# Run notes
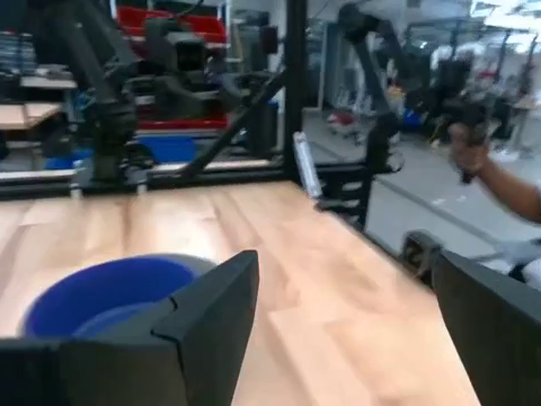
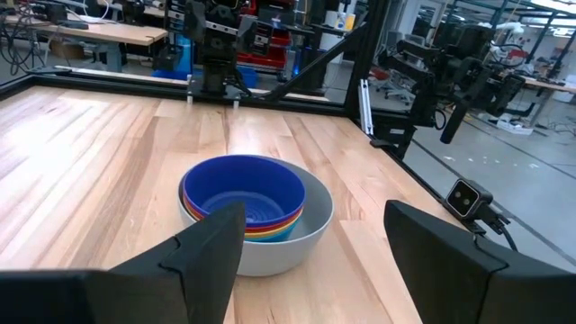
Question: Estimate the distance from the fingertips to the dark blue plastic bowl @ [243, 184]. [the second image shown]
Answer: Roughly 9.4 inches.

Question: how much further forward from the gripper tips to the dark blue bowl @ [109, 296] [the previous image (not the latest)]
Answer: 6.9 inches along the approach axis.

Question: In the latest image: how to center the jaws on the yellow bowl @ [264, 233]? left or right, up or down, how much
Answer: Slide 1.3 inches to the left and 3.5 inches down.

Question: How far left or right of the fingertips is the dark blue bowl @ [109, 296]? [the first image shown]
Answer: 7.5 inches to the left.

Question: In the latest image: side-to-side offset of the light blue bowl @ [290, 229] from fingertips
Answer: Looks like 0.4 inches to the left.

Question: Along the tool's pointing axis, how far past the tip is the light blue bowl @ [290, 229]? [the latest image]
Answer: I'd say 5.6 inches.

